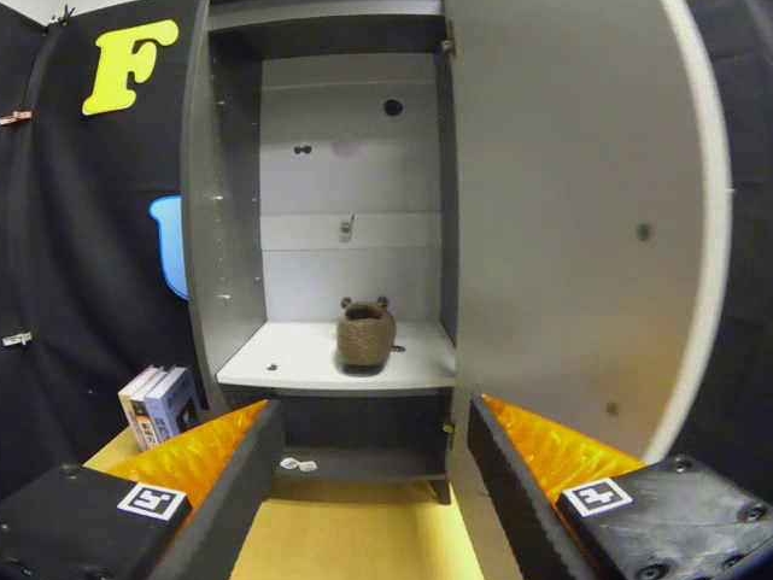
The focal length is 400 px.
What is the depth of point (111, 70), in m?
0.83
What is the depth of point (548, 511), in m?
0.07
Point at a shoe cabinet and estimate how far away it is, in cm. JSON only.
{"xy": [326, 193], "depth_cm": 73.5}
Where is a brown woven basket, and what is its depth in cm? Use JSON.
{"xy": [365, 333], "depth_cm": 51.3}
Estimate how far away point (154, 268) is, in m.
0.88
